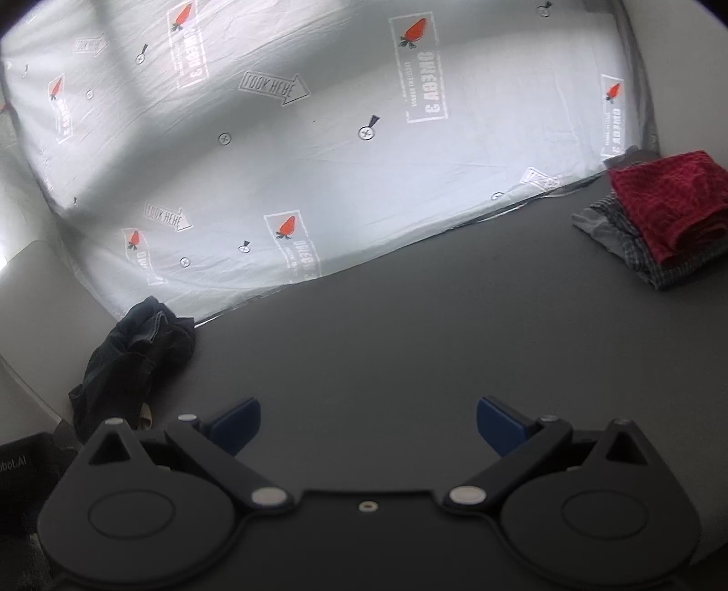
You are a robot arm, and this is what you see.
From the camera, how far is the table near (x=410, y=341), in centimetres? Use a full sentence. -> The table near (x=410, y=341) sits 51.4 cm from the camera.
Which is closer to the camera if you compare pixel (x=579, y=172) and pixel (x=291, y=74)? Use a full sentence. -> Of pixel (x=579, y=172) and pixel (x=291, y=74), the camera is closer to pixel (x=291, y=74).
Pixel (x=528, y=188) is how far from the camera, in centimetres? Use a full sentence. -> Pixel (x=528, y=188) lies at roughly 67.2 cm from the camera.
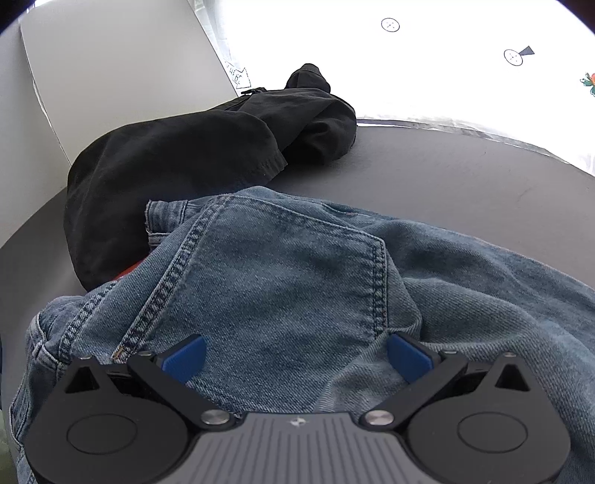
From the camera, how far is the blue jeans near (x=297, y=268), in centimetres? Use a full sentence. -> The blue jeans near (x=297, y=268) sits 17.3 cm from the camera.
Which is closer to the camera if you compare pixel (x=356, y=143) and pixel (x=201, y=143)? Use a full sentence. -> Of pixel (x=356, y=143) and pixel (x=201, y=143), the camera is closer to pixel (x=201, y=143).
Pixel (x=509, y=366) is how far from the camera, in centimetres? Use a full sentence. -> Pixel (x=509, y=366) lies at roughly 7.1 cm from the camera.
